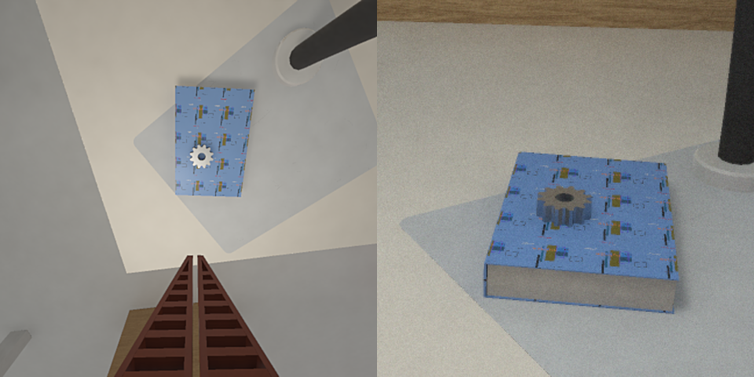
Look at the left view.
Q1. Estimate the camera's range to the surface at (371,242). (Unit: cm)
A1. Maybe 48.8 cm.

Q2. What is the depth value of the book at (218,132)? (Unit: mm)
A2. 375 mm or so.

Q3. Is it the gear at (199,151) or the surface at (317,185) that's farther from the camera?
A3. It's the surface at (317,185).

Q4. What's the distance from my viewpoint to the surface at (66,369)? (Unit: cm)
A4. 184.8 cm or so.

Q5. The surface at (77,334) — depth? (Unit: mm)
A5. 1674 mm.

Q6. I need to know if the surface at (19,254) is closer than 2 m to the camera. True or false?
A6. true

